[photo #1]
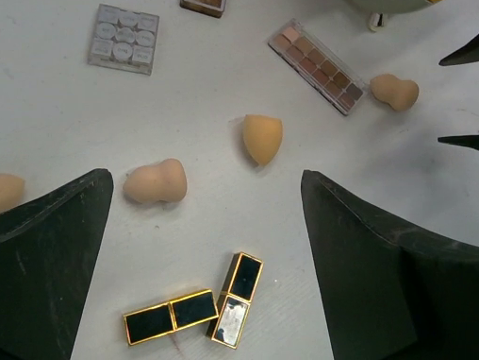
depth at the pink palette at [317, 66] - 0.450 m
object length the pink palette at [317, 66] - 0.130 m
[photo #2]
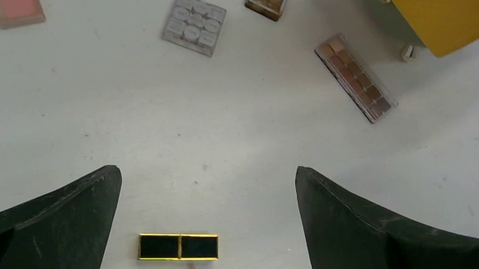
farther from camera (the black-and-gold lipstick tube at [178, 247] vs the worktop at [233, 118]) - the worktop
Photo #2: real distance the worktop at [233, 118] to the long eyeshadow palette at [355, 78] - 0.192 m
